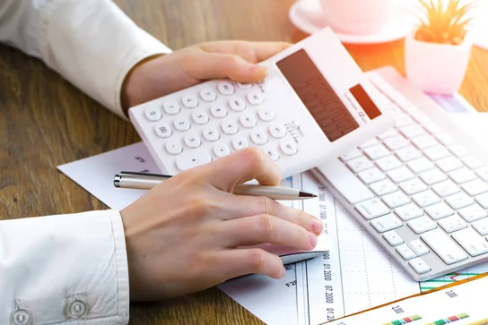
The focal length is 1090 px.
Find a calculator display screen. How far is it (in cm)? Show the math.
Pixel: (318, 95)
Edge pixels: (288, 56), (345, 133)
Apparent size = √((345 - 288)² + (133 - 56)²) = 96 px
True size ≈ 7.0 cm
Depth = focal length × true size / apparent size = 1090 × 7.0 / 96 = 79.5 cm
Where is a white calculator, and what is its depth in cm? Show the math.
Pixel: (269, 112)
Edge pixels: (140, 135), (379, 92)
Apparent size = √((379 - 140)² + (135 - 92)²) = 243 px
True size ≈ 17.3 cm
Depth = focal length × true size / apparent size = 1090 × 17.3 / 243 = 77.6 cm
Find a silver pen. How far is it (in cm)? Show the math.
Pixel: (238, 190)
Edge pixels: (114, 177), (315, 195)
Apparent size = √((315 - 114)² + (195 - 177)²) = 202 px
True size ≈ 13.0 cm
Depth = focal length × true size / apparent size = 1090 × 13.0 / 202 = 70.1 cm
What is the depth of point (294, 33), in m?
0.986
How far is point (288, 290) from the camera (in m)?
0.667
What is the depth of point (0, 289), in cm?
63.8
